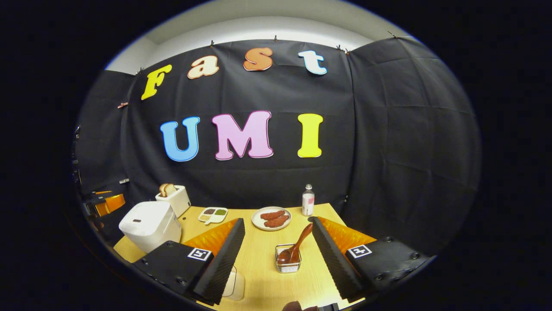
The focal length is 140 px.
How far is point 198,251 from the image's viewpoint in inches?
2.42

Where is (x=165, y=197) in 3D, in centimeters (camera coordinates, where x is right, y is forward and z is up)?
(-62.5, 56.5, -24.9)

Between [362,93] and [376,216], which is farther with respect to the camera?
[362,93]

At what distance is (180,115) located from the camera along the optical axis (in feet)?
2.33

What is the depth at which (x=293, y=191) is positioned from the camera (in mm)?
915

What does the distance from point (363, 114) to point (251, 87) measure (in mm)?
816

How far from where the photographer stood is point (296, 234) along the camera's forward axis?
0.53 meters

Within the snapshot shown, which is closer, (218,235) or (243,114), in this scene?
(218,235)

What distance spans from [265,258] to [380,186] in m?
0.81

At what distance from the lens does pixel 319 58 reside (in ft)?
2.64

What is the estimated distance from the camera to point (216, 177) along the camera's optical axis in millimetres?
842

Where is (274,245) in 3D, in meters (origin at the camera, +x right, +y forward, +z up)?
(-0.005, 0.465, -0.407)

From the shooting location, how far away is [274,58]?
757 mm

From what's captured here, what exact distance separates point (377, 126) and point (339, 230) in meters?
0.93

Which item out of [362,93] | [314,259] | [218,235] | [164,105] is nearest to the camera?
[218,235]

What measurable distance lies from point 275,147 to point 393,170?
0.77 meters

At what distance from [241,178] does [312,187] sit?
0.49m

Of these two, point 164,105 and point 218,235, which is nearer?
point 218,235

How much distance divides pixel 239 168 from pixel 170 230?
0.59 m

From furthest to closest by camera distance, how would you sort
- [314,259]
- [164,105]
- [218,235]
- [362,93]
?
1. [362,93]
2. [164,105]
3. [314,259]
4. [218,235]

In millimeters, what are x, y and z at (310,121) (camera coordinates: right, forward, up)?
(224, 852, 276)

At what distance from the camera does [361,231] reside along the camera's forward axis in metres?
0.76

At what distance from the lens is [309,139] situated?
87.1 cm
